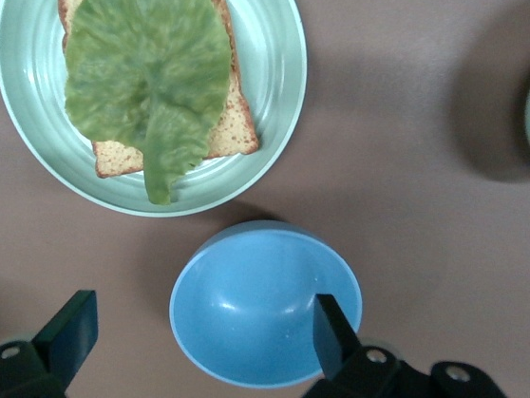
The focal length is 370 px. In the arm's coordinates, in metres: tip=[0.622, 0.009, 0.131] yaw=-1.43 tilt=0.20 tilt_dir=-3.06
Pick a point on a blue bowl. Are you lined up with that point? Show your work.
Blue bowl: at (241, 303)
Spot straight below the gripper: (217, 204)
Offset right in the picture ≈ 0.018 m
Offset up in the picture ≈ -0.086 m
Picture right, in the arm's axes = (cos(yaw), sin(yaw)) = (cos(-1.43), sin(-1.43)) = (0.140, -0.990)
Picture up, in the arm's axes = (-sin(yaw), cos(yaw)) = (0.990, 0.140)
Move = offset right × picture right + offset up × picture up = 0.018 × (0.140, -0.990) + (-0.086) × (0.990, 0.140) = (-0.083, -0.030) m
Goal = tip + move = (0.622, 0.009) + (-0.083, -0.030) = (0.539, -0.021) m
Length of the move = √((-0.083)² + (-0.030)²) = 0.088 m
Lined up (within 0.02 m)? 0.088 ≥ 0.02, so no
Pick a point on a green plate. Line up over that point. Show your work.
Green plate: at (269, 32)
Spot straight below the gripper: (217, 204)
Offset right in the picture ≈ 0.038 m
Offset up in the picture ≈ 0.126 m
Picture right, in the arm's axes = (cos(yaw), sin(yaw)) = (cos(-1.43), sin(-1.43)) = (0.140, -0.990)
Picture up, in the arm's axes = (-sin(yaw), cos(yaw)) = (0.990, 0.140)
Move = offset right × picture right + offset up × picture up = 0.038 × (0.140, -0.990) + 0.126 × (0.990, 0.140) = (0.130, -0.020) m
Goal = tip + move = (0.622, 0.009) + (0.130, -0.020) = (0.752, -0.011) m
Length of the move = √(0.130² + (-0.020)²) = 0.132 m
Lined up before the move (within 0.02 m)? 0.132 ≥ 0.02, so no
